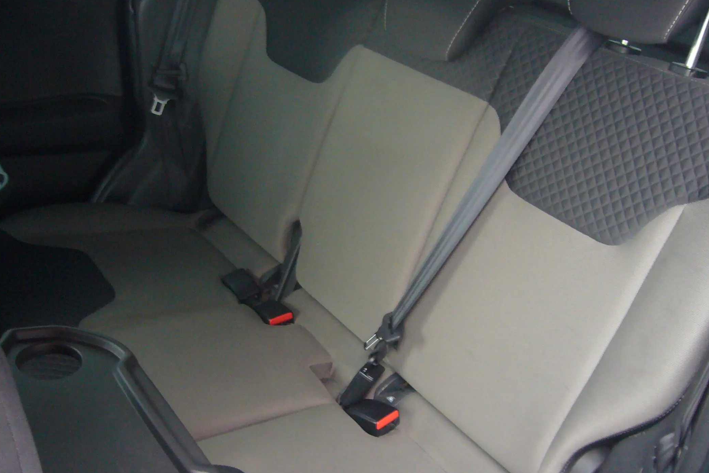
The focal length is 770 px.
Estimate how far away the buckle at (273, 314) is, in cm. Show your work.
Edge pixels: (256, 313), (292, 311)
True span ≈ 6.5 cm
Apparent span = √((292 − 256)² + (313 − 311)²) = 36 px
Depth = focal length × true span / apparent span = 770 × 6.5 / 36 = 139.0 cm
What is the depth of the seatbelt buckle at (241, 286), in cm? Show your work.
Edge pixels: (230, 271), (257, 301)
True span ≈ 7.4 cm
Apparent span = √((257 − 230)² + (301 − 271)²) = 40 px
Depth = focal length × true span / apparent span = 770 × 7.4 / 40 = 142.4 cm
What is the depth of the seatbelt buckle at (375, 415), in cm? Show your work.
Edge pixels: (359, 400), (390, 431)
True span ≈ 6.7 cm
Apparent span = √((390 − 359)² + (431 − 400)²) = 44 px
Depth = focal length × true span / apparent span = 770 × 6.7 / 44 = 117.2 cm
